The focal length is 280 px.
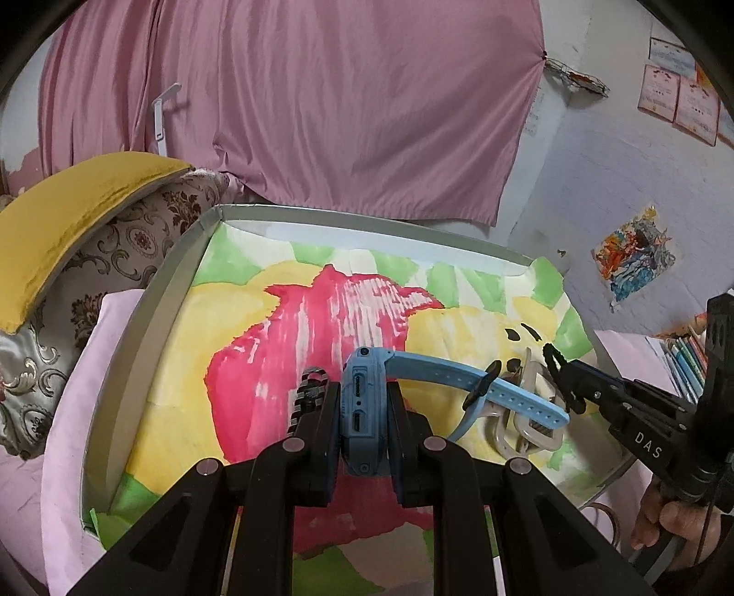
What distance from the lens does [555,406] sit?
108 millimetres

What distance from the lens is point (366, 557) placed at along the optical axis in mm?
76

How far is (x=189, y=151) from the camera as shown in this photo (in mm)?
851

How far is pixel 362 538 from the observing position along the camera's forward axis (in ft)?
0.281

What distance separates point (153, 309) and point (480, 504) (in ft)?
0.556

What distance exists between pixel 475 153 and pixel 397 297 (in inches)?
44.57

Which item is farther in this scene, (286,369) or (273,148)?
(273,148)

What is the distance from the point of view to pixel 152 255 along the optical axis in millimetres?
418

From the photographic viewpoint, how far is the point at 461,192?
1.125 metres

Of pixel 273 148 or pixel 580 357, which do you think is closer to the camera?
pixel 580 357

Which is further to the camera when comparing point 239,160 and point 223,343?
point 239,160

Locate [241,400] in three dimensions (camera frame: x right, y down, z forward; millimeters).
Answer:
(-61, 40, 129)

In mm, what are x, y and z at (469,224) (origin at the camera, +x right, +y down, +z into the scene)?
(529, -474, 1284)

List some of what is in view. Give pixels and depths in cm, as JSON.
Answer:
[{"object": "painted tray", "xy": [151, 298], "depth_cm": 12.5}]

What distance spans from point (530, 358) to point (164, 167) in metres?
0.737

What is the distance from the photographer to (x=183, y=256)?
16.2 centimetres

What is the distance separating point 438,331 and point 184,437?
174 mm

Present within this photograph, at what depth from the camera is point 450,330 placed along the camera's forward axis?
0.664 feet
